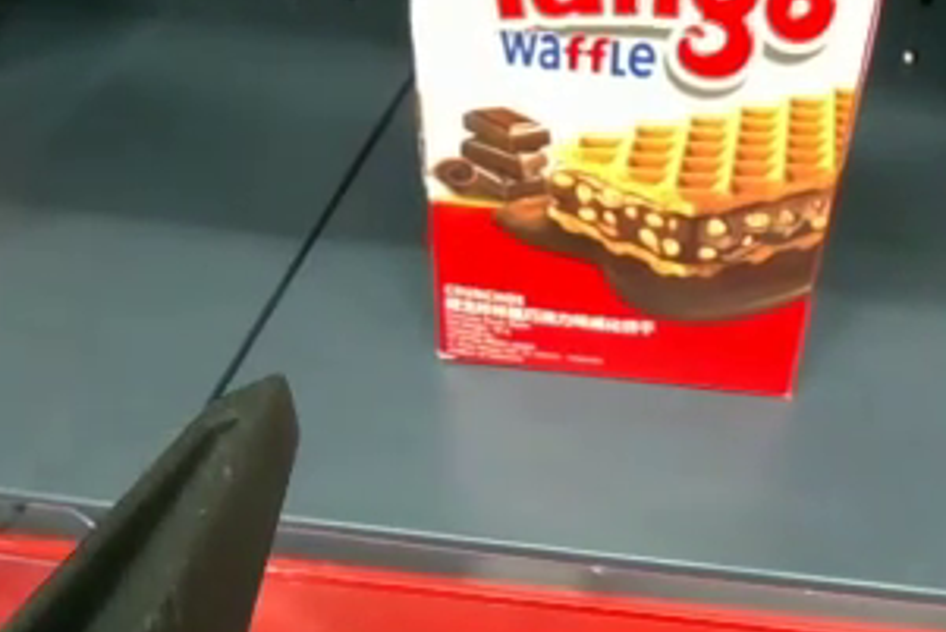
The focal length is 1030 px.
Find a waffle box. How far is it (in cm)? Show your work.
Position in the image: (645, 114)
Edge pixels: (422, 138), (850, 138)
Size in pixels = 850 - 422 = 428 px
True size ≈ 9.6 cm
Distance = focal length × true size / size in pixels = 1030 × 9.6 / 428 = 23.1 cm
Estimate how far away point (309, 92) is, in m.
0.399
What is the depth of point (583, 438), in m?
0.260
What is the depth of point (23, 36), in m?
0.422
